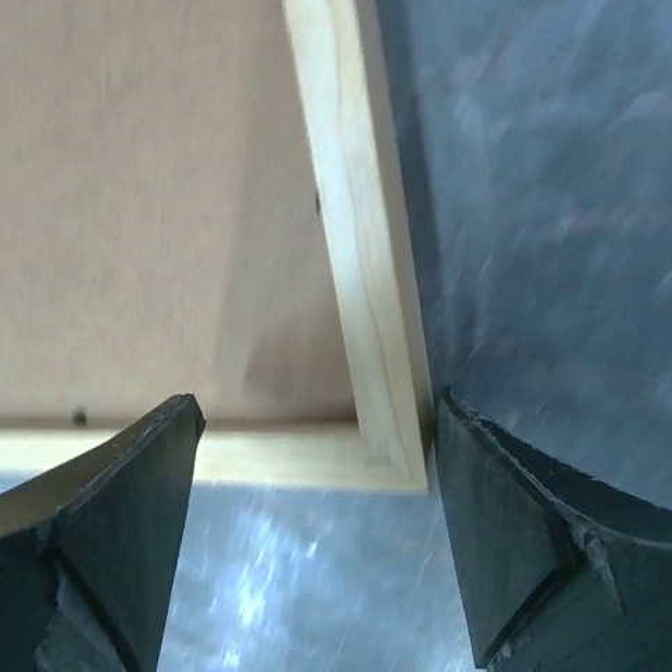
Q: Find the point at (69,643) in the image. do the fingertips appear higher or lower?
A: Higher.
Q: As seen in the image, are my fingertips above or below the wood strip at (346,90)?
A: Below.
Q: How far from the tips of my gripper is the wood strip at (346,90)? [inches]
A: 3 inches.
